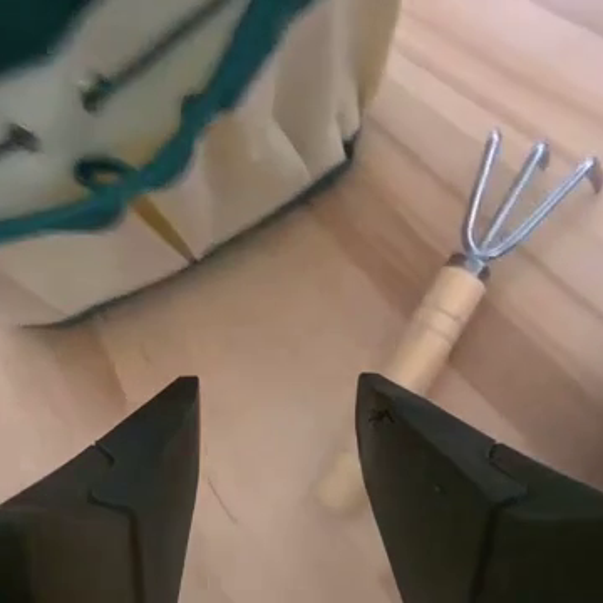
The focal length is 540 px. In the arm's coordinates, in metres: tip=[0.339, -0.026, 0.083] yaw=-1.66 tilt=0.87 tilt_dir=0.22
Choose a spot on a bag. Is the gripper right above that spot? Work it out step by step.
Bag: at (87, 133)
Spot straight below the gripper: (349, 468)
Gap right in the picture ≈ -0.048 m
Gap up in the picture ≈ 0.072 m
Picture right, in the arm's axes = (cos(yaw), sin(yaw)) = (cos(-1.66), sin(-1.66)) = (-0.089, -0.996)
Picture up, in the arm's axes = (-sin(yaw), cos(yaw)) = (0.996, -0.089)
Move = gap right × picture right + gap up × picture up = -0.048 × (-0.089, -0.996) + 0.072 × (0.996, -0.089) = (0.076, 0.041) m
Goal = tip + move = (0.339, -0.026) + (0.076, 0.041) = (0.415, 0.015) m
Distance to move = √(0.076² + 0.041²) = 0.086 m
Lined up (within 0.02 m)? 0.086 ≥ 0.02, so no
